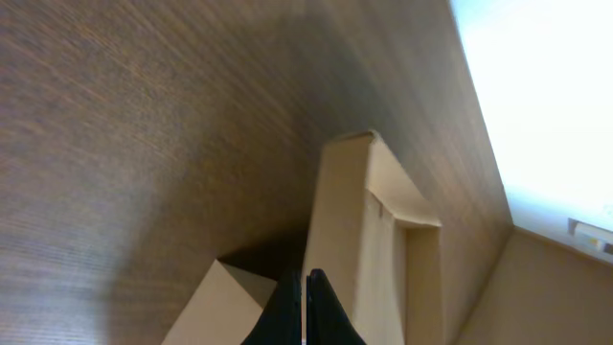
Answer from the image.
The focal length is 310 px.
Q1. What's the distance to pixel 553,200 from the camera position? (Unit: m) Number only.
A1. 0.664

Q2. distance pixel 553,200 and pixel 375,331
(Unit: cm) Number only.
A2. 62.8

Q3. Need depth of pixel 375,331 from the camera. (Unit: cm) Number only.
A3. 25.8

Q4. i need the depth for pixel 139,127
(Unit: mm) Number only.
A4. 184

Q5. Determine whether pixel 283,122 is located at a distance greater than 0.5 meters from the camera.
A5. no

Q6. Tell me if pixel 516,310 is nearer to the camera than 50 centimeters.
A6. no

